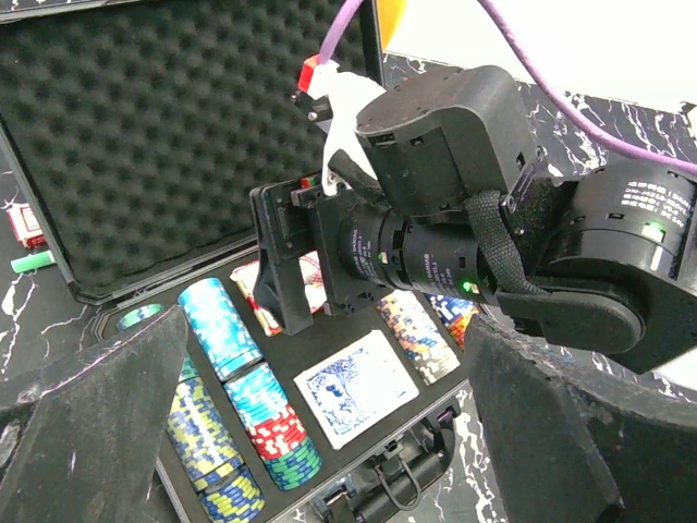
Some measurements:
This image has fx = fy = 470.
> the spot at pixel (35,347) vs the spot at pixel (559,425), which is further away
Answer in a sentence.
The spot at pixel (35,347) is further.
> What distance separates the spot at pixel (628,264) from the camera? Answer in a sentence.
I'd say 0.182 meters.
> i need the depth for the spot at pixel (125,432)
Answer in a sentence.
The spot at pixel (125,432) sits about 0.104 meters away.
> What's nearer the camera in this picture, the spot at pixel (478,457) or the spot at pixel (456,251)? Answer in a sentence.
The spot at pixel (456,251) is nearer.
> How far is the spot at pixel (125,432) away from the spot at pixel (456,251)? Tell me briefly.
approx 0.176 meters
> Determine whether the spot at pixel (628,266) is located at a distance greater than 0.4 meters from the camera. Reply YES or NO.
NO
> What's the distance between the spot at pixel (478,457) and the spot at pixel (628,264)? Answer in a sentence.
I get 0.340 meters.
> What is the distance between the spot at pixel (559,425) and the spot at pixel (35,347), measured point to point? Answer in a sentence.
My estimate is 0.429 meters.
